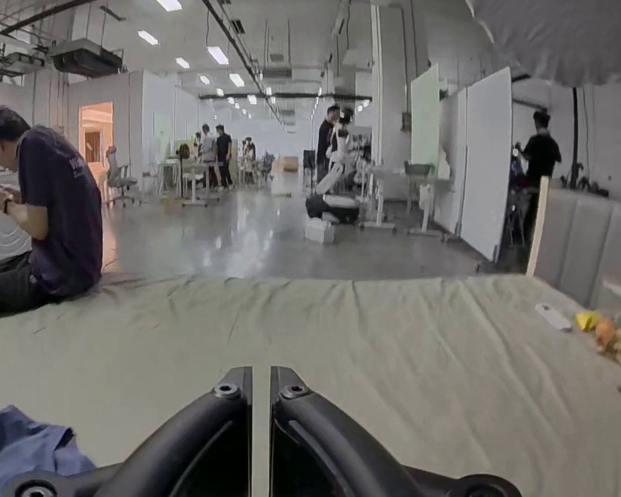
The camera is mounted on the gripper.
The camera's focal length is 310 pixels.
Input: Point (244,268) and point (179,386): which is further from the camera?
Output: Point (244,268) is farther.
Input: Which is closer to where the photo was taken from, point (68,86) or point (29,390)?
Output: Point (29,390) is closer.
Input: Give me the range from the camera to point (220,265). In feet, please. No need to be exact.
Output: Estimated at 8 ft.
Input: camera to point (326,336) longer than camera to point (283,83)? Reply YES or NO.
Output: NO
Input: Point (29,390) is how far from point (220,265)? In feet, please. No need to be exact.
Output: Close to 7 ft.
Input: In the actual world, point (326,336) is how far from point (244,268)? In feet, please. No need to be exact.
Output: Just about 6 ft.
